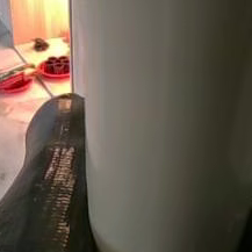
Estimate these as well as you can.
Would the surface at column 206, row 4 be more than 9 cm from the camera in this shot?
No.
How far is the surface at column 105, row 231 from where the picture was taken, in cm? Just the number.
6.2
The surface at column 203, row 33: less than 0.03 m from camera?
No.
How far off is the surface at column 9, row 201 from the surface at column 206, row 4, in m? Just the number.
0.037
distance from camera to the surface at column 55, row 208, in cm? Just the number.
6.0
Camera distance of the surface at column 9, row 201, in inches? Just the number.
2.5
